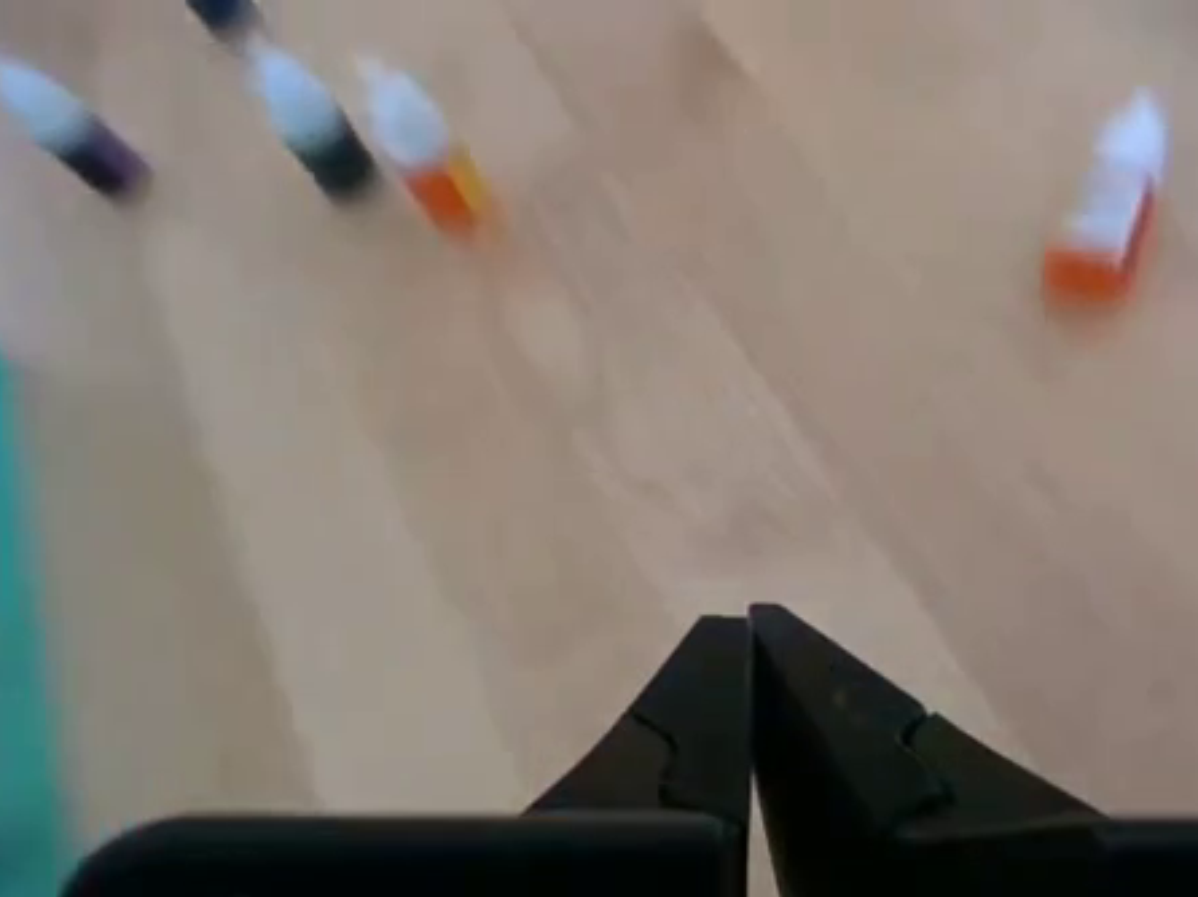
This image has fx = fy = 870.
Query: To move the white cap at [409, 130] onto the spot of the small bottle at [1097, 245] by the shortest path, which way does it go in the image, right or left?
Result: Right
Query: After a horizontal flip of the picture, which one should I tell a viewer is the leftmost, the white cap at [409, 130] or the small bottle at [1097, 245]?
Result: The small bottle
